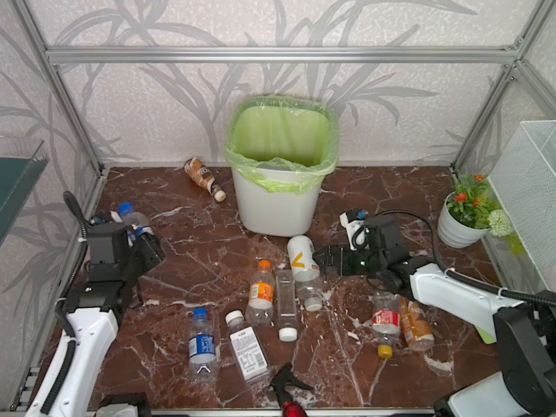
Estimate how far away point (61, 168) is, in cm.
109.4
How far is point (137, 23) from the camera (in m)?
0.93
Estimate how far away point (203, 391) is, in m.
0.81
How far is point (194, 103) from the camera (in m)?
1.11
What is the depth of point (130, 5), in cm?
89.7
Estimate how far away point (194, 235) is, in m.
1.06
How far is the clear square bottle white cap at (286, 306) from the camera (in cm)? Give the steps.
Actual size: about 17.6 cm
Edge pixels: (284, 268), (288, 343)
Size in the image = sqrt((288 - 284)^2 + (343 - 268)^2) = 75 px
Focal length: about 380 px
Distance = focal length * actual size / size in the image = 380 * 17.6 / 75 = 89.2 cm
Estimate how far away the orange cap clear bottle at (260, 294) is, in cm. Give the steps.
Actual size: about 17.3 cm
Edge pixels: (260, 259), (260, 328)
Size in the image = 328 - 259 = 69 px
Distance = focal length * actual size / size in the image = 380 * 17.3 / 69 = 95.3 cm
